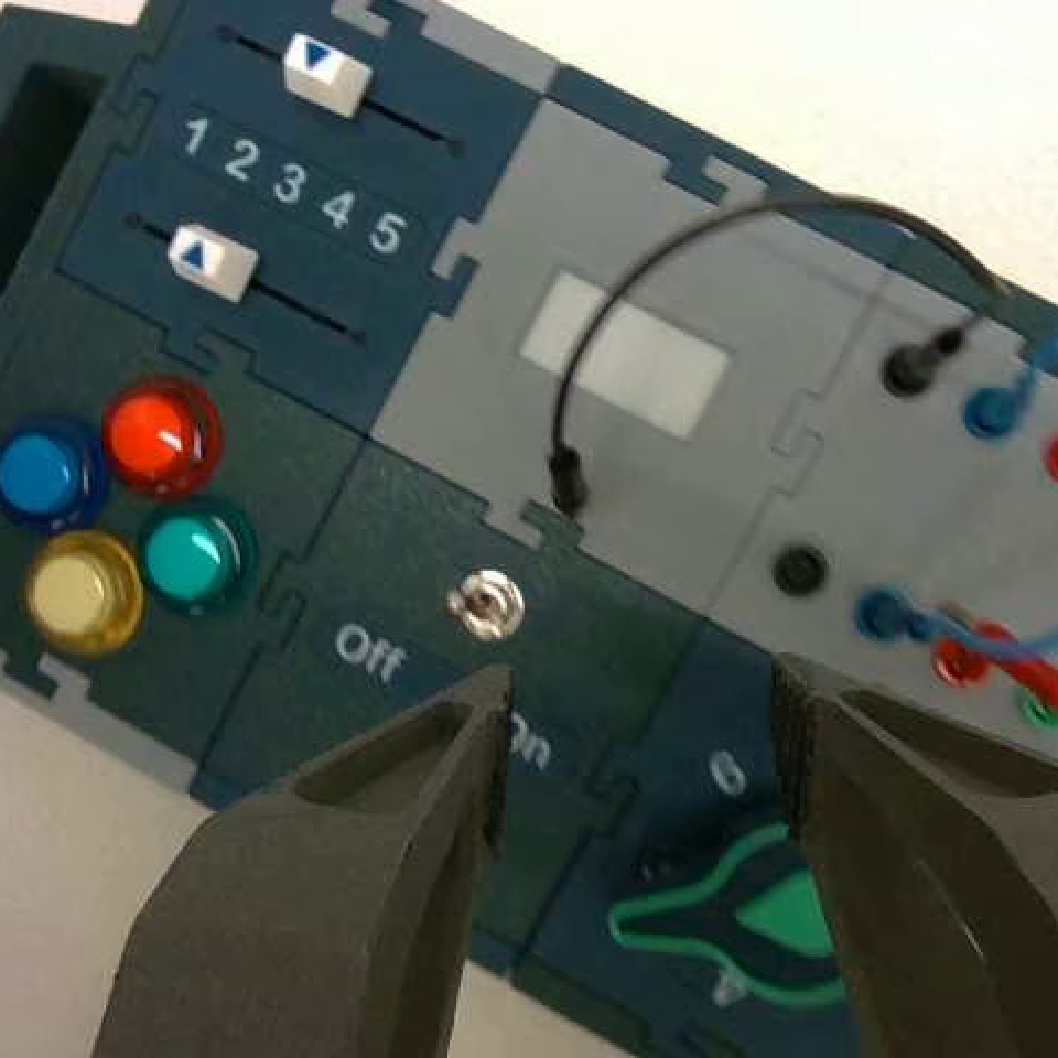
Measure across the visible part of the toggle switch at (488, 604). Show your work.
Actual size ≈ 1.9 cm
Endpoints: (463, 579), (516, 632)
Apparent size = √((516 − 463)² + (632 − 579)²) = 75 px
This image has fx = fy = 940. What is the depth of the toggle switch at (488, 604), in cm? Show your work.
Depth = focal length × actual size ÷ apparent size = 940 × 1.9 ÷ 75 = 23.8 cm
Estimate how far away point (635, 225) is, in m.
0.242
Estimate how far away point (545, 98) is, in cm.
24.3
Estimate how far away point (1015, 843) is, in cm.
7.9
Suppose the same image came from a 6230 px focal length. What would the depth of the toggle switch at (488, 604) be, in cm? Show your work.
Depth = focal length × actual size ÷ apparent size = 6230 × 1.9 ÷ 75 = 157.8 cm
